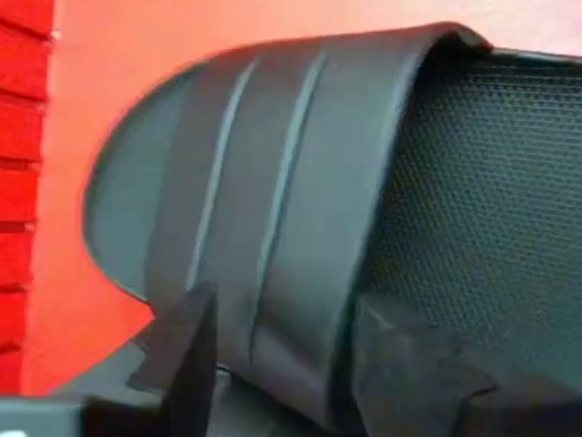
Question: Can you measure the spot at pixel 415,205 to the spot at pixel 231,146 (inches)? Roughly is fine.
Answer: Approximately 2 inches.

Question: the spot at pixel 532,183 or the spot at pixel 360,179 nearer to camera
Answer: The spot at pixel 360,179.

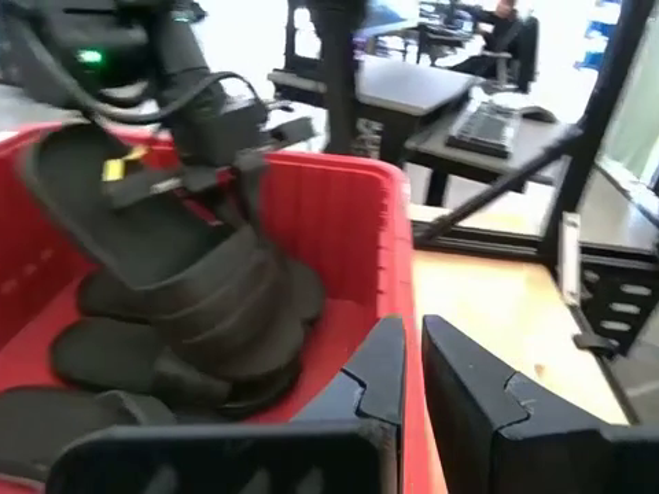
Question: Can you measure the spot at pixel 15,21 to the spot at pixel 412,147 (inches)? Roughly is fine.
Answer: Approximately 33 inches.

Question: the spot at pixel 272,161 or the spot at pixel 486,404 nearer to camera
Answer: The spot at pixel 486,404.

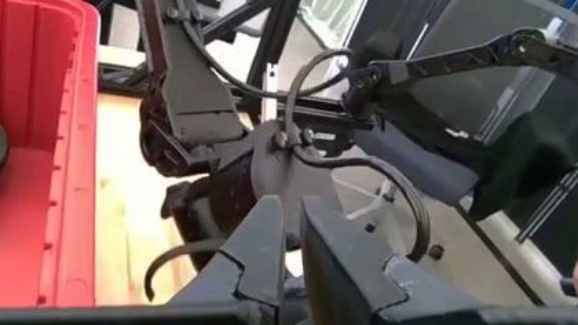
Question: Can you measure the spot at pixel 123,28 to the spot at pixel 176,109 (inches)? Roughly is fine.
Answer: Approximately 31 inches.

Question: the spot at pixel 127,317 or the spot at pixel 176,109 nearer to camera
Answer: The spot at pixel 127,317.

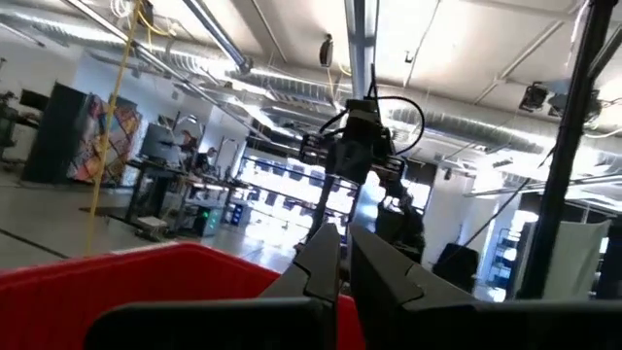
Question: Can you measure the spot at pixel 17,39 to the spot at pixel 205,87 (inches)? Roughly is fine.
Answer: Approximately 119 inches.

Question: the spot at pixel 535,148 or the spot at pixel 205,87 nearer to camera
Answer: The spot at pixel 535,148.

